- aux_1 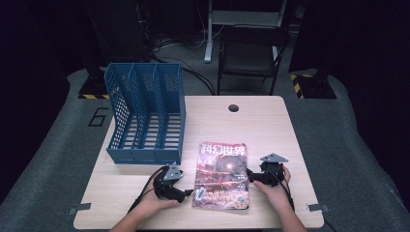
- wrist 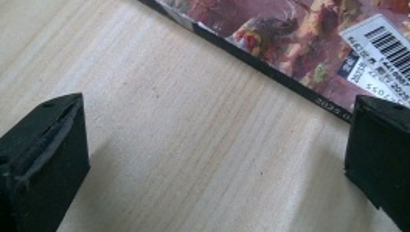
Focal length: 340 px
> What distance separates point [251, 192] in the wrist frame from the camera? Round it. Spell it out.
Five inches
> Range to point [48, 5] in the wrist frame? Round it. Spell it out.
Six inches
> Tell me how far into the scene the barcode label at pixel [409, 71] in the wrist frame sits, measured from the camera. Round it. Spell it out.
Five inches
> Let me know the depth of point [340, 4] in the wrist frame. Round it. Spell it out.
Six inches
